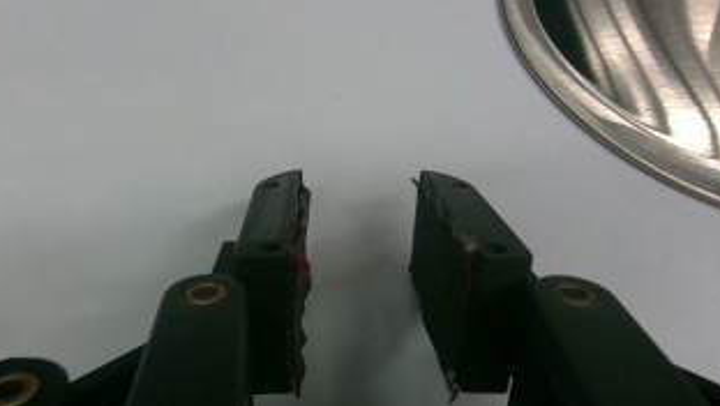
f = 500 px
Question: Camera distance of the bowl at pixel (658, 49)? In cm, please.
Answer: 15.0 cm

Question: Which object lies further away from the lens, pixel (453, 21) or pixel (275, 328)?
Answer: pixel (453, 21)

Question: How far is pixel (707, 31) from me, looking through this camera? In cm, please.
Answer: 15.3 cm

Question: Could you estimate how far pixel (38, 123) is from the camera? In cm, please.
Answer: 12.5 cm

